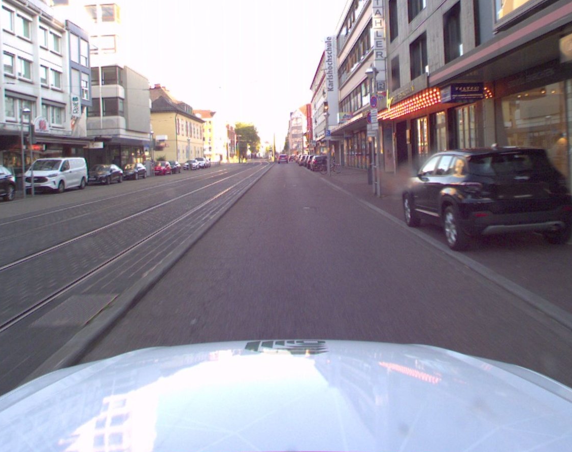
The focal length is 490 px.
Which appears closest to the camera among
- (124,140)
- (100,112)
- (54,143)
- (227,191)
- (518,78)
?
(518,78)

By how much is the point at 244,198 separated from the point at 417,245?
9.85m

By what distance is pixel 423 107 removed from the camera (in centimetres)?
2219

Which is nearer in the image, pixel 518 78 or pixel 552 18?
pixel 552 18

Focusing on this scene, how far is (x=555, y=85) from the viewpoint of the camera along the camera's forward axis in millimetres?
12768

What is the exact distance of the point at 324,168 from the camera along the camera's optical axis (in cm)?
3743

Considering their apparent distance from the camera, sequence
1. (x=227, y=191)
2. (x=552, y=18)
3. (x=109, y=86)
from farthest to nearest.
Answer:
(x=109, y=86) > (x=227, y=191) > (x=552, y=18)

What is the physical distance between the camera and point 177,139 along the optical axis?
74557mm

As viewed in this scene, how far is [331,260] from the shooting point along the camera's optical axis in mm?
7160

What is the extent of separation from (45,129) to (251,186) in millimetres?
16251

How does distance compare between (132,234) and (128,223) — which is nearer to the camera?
(132,234)

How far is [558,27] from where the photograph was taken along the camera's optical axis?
26.8ft

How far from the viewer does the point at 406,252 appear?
25.1 ft

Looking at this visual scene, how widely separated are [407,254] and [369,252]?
580 millimetres

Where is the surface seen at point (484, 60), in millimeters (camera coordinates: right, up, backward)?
(4675, 3847, -11280)

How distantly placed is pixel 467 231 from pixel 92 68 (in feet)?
166

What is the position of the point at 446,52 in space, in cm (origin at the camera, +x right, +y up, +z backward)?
(610, 656, -1822)

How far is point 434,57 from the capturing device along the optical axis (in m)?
19.6

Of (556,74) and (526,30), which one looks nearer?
(526,30)

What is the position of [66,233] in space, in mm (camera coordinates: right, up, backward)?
(-4466, -124, -10008)

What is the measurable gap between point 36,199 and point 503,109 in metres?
19.2

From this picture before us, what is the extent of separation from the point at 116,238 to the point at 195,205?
5.94 m

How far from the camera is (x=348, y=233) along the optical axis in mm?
9581
